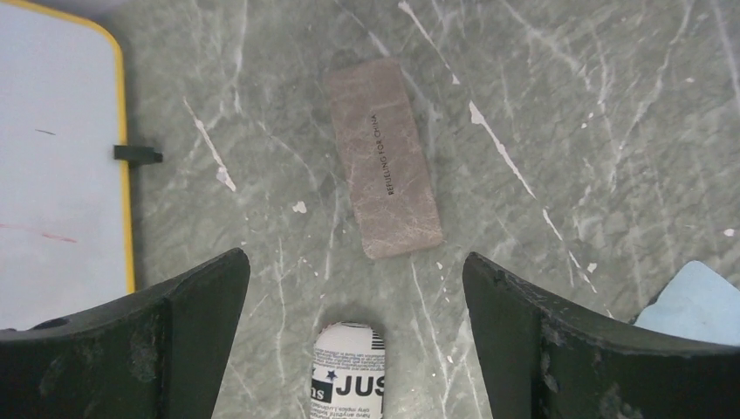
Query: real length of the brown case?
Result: 15.8 centimeters
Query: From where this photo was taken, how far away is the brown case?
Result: 30.6 centimeters
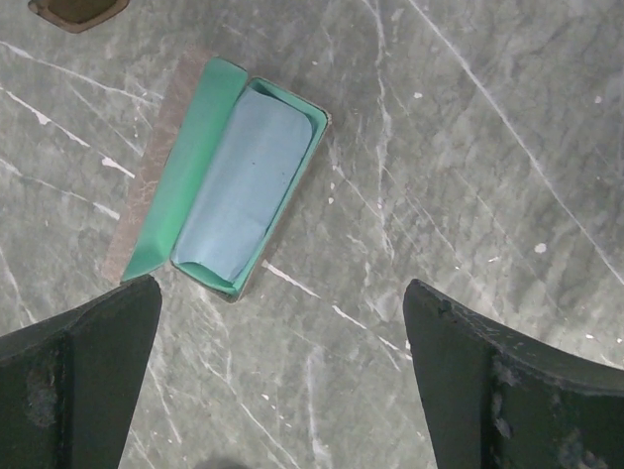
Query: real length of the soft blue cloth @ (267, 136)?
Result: 14.0 centimeters
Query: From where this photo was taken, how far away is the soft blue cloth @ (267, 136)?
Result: 31.2 centimeters
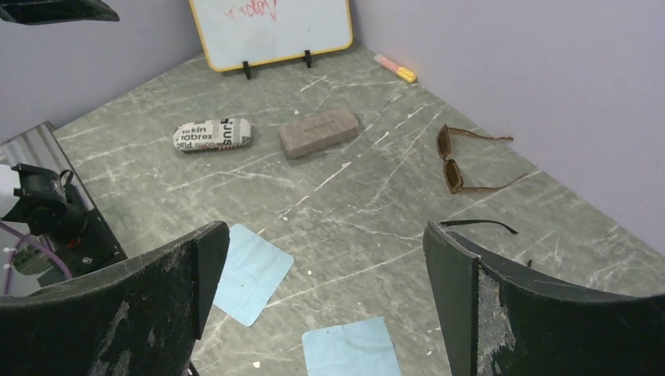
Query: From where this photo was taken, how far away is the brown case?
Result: 69.5 centimeters
